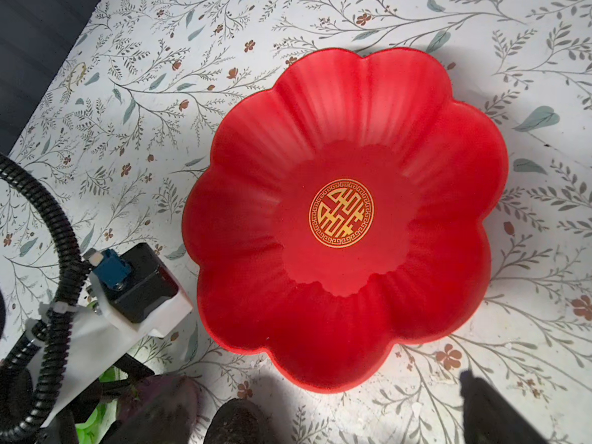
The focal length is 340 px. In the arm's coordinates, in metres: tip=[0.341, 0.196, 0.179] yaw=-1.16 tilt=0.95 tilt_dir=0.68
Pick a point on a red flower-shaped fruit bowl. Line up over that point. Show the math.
Red flower-shaped fruit bowl: at (344, 197)
Where the gripper would land: (407, 381)
Offset right in the picture ≈ -0.041 m
Offset up in the picture ≈ 0.138 m
Picture right, in the arm's axes = (cos(yaw), sin(yaw)) = (cos(-1.16), sin(-1.16)) = (0.399, -0.917)
Picture up, in the arm's axes = (-sin(yaw), cos(yaw)) = (0.917, 0.399)
Move = offset right × picture right + offset up × picture up = -0.041 × (0.399, -0.917) + 0.138 × (0.917, 0.399) = (0.110, 0.093) m
Target = tip + move = (0.341, 0.196) + (0.110, 0.093) = (0.451, 0.289) m
Length of the move = √(0.110² + 0.093²) = 0.144 m
Lined up already (within 0.02 m)? 0.144 ≥ 0.02, so no
